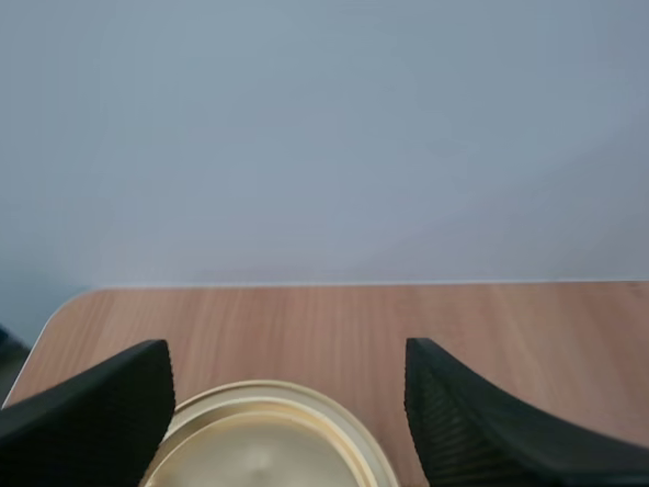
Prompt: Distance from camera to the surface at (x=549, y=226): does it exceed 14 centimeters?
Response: yes

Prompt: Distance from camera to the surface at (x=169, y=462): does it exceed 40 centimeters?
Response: no

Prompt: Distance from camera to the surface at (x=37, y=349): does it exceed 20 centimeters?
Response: yes

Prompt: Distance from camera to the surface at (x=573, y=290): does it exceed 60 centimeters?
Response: no

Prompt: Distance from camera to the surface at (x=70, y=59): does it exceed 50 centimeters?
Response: no

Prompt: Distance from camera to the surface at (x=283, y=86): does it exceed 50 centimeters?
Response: no

